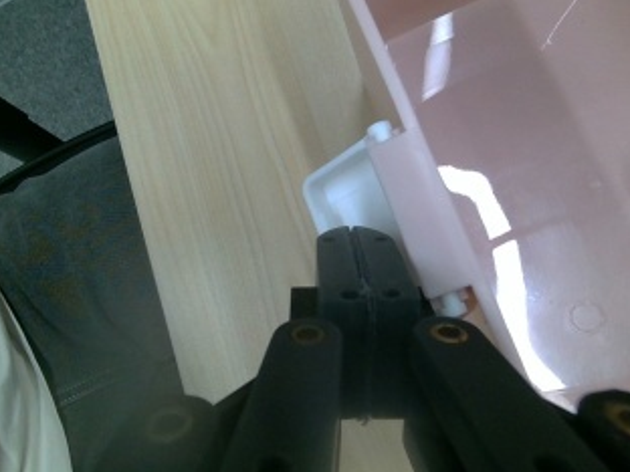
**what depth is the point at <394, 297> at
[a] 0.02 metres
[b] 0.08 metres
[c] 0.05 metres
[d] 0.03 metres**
[b] 0.08 metres

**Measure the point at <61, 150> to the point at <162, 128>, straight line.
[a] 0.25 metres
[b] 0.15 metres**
[a] 0.25 metres

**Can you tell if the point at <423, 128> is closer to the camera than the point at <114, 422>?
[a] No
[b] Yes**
[b] Yes

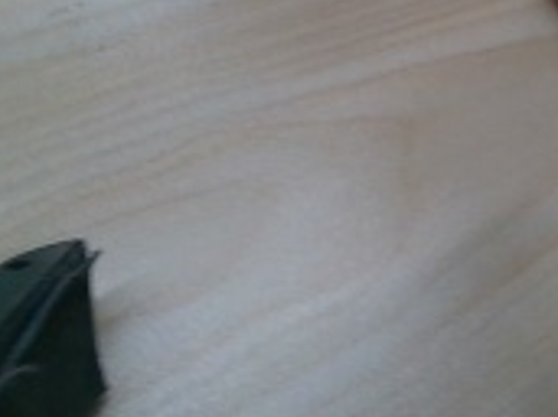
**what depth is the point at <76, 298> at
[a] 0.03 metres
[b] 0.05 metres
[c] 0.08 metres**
[c] 0.08 metres

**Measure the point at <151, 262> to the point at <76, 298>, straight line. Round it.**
0.03 metres

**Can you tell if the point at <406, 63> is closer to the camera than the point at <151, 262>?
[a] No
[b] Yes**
[a] No

